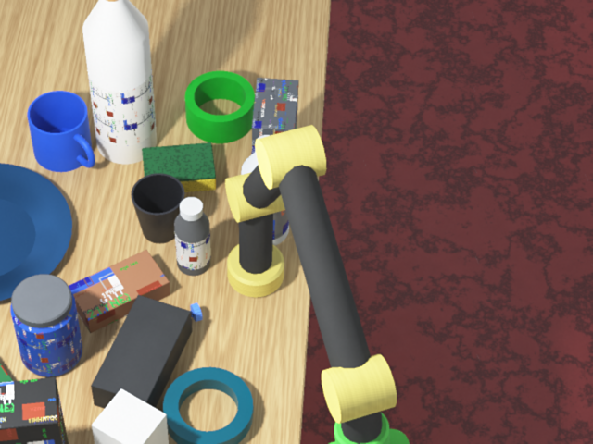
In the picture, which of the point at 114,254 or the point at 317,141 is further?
the point at 114,254

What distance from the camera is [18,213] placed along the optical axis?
2081mm

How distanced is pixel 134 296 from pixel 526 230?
48.33 inches

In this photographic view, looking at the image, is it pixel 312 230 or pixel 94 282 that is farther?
pixel 94 282

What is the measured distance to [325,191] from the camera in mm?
3034

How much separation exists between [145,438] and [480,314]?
122.0cm

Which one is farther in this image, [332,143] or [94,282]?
[332,143]

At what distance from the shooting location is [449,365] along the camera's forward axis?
9.127 ft

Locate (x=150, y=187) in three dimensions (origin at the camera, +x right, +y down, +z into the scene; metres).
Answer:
(-0.202, -0.048, 2.044)

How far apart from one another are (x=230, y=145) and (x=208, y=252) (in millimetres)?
229

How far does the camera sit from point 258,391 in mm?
1917

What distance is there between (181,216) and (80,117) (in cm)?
29.1

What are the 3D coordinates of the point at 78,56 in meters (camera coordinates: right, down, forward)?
(-0.336, -0.255, 2.275)

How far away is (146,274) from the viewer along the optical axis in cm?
198.8

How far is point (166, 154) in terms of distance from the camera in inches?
83.39

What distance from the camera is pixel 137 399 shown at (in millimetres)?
1795

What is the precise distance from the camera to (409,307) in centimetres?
286.1
